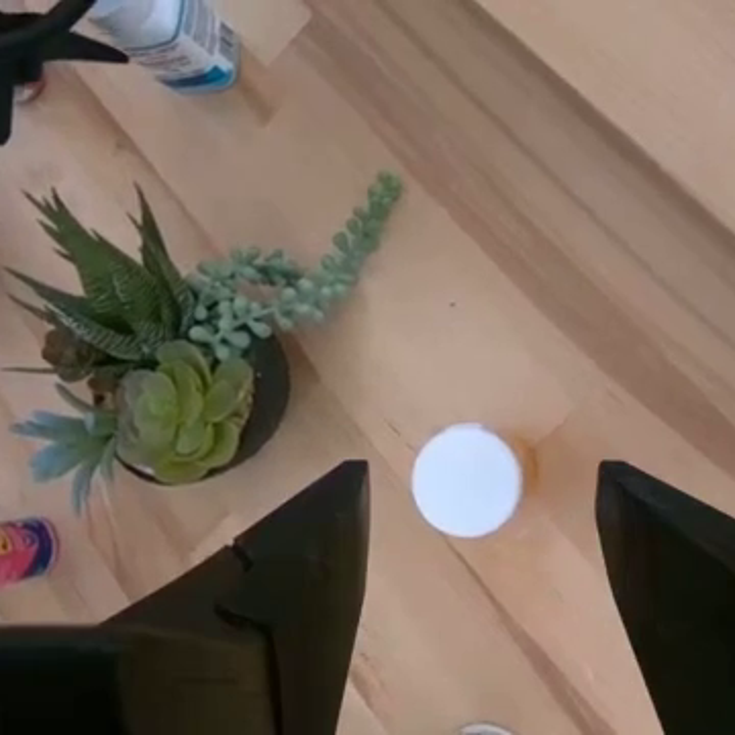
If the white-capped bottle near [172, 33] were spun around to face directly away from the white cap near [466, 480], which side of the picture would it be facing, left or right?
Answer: Left.
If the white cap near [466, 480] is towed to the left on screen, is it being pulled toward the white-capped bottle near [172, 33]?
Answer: Yes.
